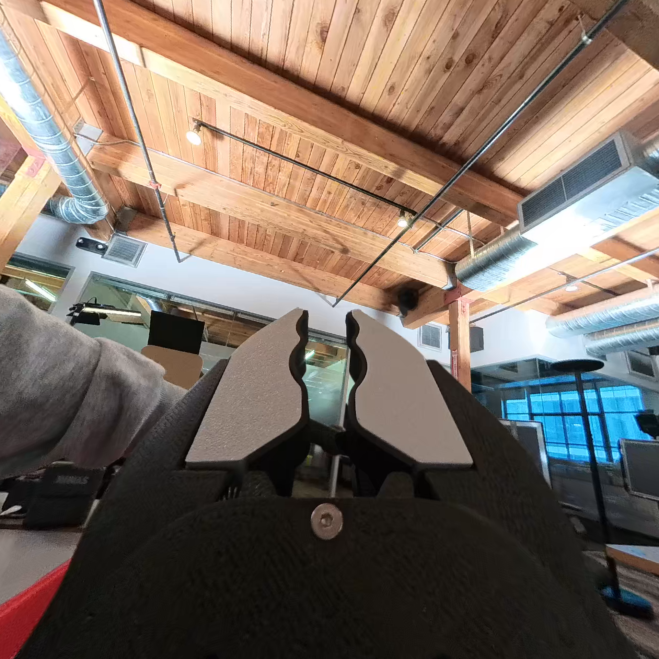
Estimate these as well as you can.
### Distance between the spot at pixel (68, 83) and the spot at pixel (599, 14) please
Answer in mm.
3869 millimetres

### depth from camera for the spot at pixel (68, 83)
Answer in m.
2.449 metres

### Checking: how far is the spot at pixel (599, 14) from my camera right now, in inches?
55.2 inches

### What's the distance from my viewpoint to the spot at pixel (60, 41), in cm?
216.1 centimetres

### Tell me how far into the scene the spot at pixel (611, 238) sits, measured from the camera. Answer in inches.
121.8 inches

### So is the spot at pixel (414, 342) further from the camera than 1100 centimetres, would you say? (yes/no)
no

